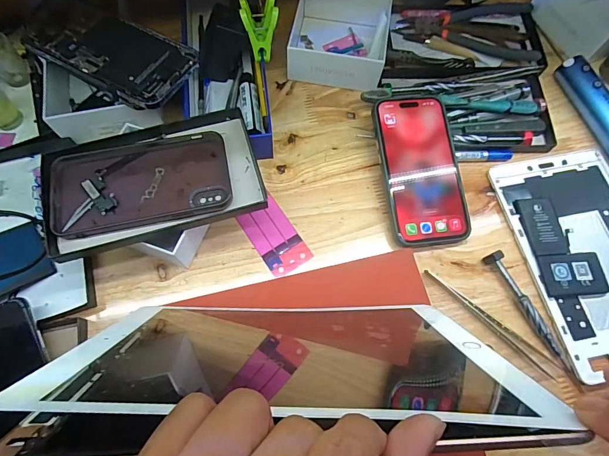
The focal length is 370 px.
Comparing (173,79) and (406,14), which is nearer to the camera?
(173,79)

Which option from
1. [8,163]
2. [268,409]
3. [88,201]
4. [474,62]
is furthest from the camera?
[474,62]

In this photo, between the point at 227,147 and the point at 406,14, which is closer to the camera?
the point at 227,147

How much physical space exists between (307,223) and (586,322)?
25.9 cm

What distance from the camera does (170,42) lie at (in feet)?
1.123

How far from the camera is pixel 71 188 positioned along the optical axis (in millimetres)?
306

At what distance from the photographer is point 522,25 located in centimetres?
44.6

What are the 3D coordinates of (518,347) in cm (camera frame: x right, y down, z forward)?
(18.2, 10.3, 32.1)

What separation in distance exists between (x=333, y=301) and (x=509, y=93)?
0.966 ft

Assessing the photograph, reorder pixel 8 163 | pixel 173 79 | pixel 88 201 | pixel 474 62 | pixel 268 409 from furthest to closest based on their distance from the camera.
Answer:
pixel 474 62 > pixel 8 163 > pixel 173 79 > pixel 88 201 > pixel 268 409

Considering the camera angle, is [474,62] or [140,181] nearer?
[140,181]

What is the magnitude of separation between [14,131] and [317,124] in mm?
315

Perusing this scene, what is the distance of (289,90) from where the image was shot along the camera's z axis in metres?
0.409

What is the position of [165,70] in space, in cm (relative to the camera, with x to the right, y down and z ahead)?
(-12.7, -14.4, 32.8)

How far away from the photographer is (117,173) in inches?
12.20

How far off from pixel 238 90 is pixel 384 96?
0.503 feet

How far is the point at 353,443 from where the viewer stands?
0.360 ft

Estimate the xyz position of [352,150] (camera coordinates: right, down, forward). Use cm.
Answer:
(5.0, -8.2, 38.4)

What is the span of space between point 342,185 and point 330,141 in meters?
0.053

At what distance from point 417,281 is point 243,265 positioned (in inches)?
6.25

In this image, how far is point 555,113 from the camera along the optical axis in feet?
1.346

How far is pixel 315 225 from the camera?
1.164 ft

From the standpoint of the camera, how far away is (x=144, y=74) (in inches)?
12.76
